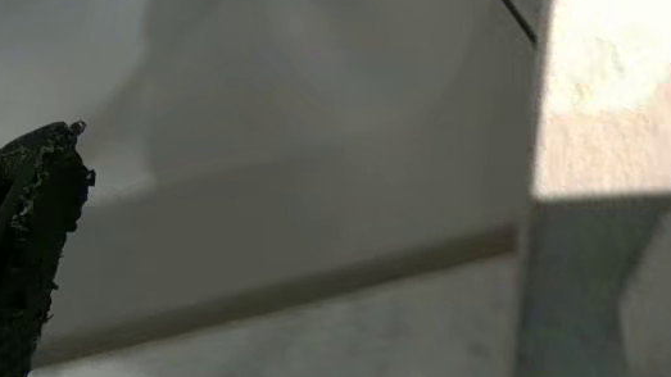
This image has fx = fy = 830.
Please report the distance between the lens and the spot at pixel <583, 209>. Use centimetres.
11.1 cm
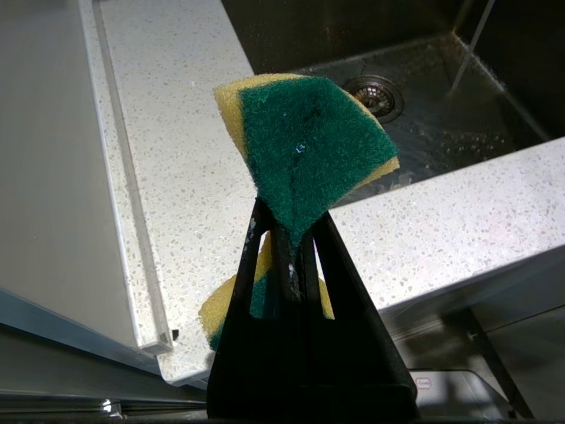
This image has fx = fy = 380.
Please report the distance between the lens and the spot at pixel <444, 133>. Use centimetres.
70.6 cm
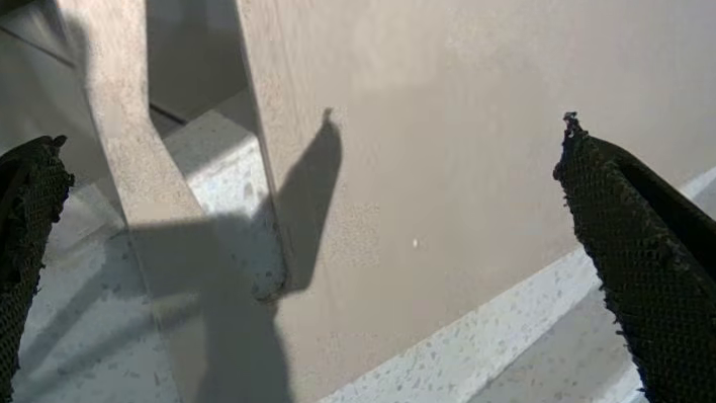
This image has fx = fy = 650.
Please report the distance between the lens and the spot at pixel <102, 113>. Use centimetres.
16.8 cm
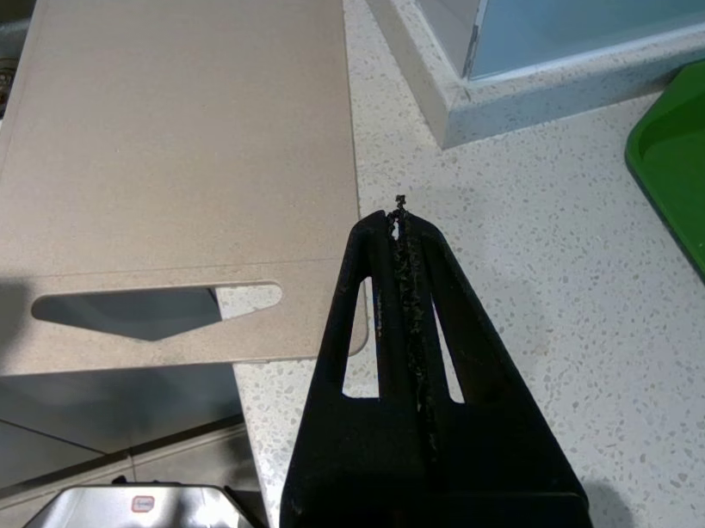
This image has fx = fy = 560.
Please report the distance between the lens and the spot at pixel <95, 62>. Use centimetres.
41.9 cm
